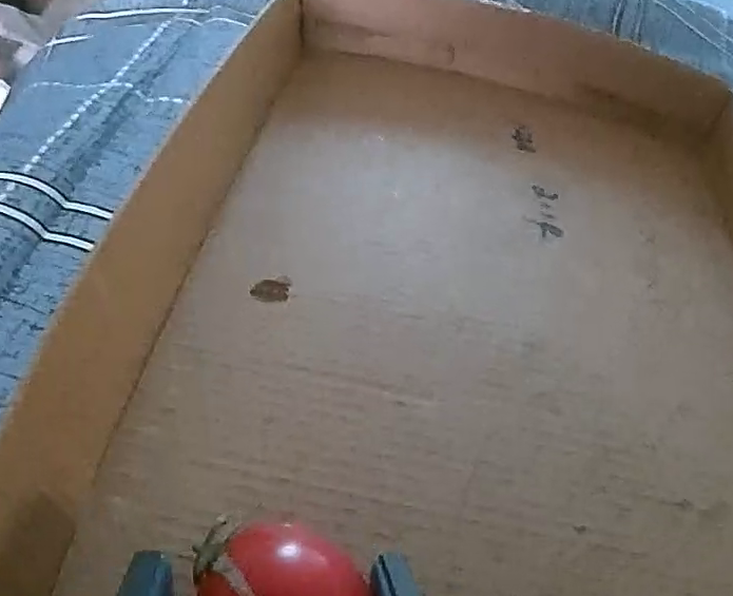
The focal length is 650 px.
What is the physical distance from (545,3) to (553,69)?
0.299 ft

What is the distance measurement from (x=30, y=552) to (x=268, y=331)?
8.2cm

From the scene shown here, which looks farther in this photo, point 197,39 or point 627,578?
point 197,39

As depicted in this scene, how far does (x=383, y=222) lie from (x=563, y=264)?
0.058 metres

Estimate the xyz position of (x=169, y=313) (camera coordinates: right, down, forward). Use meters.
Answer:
(-0.052, 0.004, 0.167)

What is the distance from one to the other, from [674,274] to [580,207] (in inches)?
1.58

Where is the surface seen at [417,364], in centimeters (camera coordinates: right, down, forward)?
(1.3, 1.7, 16.5)

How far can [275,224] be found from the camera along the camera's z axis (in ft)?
0.638

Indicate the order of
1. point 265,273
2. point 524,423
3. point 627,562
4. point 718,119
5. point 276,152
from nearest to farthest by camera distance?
point 627,562 → point 524,423 → point 265,273 → point 276,152 → point 718,119

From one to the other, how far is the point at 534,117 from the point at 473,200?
72 mm

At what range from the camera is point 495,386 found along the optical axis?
0.163m

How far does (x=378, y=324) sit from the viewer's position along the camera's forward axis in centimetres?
17.2

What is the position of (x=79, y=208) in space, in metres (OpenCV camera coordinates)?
(-0.086, -0.030, 0.184)

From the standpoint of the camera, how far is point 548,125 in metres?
0.256

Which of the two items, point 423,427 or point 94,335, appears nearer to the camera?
point 94,335

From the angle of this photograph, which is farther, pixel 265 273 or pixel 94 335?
pixel 265 273

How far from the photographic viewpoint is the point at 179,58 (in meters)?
0.251

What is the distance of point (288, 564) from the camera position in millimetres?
97

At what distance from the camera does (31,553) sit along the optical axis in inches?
4.19

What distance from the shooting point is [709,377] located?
0.583 ft

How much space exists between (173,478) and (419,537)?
0.184 feet

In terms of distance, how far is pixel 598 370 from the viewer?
0.172m

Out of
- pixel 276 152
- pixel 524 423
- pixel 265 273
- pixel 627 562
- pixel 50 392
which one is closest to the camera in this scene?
pixel 50 392
